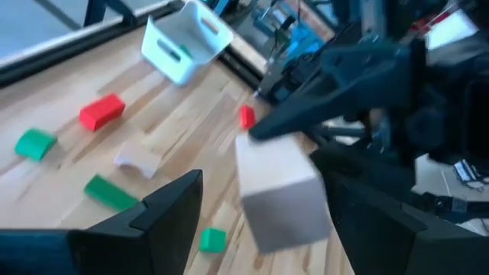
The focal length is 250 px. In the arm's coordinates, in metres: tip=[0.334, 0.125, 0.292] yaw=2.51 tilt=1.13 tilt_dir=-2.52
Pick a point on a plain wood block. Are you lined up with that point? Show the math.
Plain wood block: at (280, 191)
Spot straight below the gripper: (268, 182)
Offset right in the image ≈ -0.008 m (measured in the arm's xy plane; from this camera angle, the point appears right of the landing spot)
Offset up in the image ≈ -0.013 m
Image right, in the arm's axes = (cos(yaw), sin(yaw)) = (cos(2.51), sin(2.51)) = (-0.807, 0.590)
Image up, in the arm's axes = (-sin(yaw), cos(yaw)) = (-0.590, -0.807)
Move = offset right · image right + offset up · image up = -0.008 · (-0.807, 0.590) + (-0.013) · (-0.590, -0.807) = (0.014, 0.006) m
New position = tip + move = (0.334, 0.125) + (0.014, 0.006) = (0.348, 0.131) m
Distance to move = √(0.014² + 0.006²) = 0.015 m
Lined up (within 0.02 m)? 0.015 < 0.02, so yes
